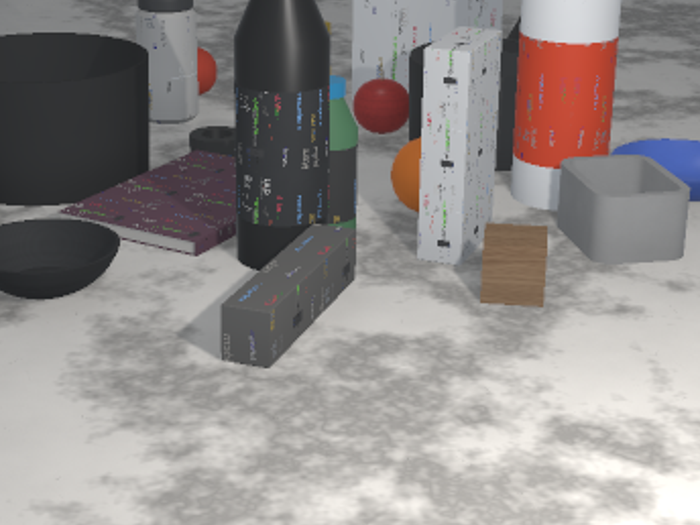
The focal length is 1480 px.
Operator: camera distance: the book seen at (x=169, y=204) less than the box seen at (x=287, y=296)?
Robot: no
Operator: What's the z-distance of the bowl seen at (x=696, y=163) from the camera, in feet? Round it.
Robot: Depth: 5 feet.
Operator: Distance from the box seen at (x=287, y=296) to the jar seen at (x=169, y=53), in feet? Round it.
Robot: That's roughly 2 feet.
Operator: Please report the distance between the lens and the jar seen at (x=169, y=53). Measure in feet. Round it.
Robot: Approximately 5 feet.
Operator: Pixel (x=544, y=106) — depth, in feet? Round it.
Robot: Approximately 4 feet.
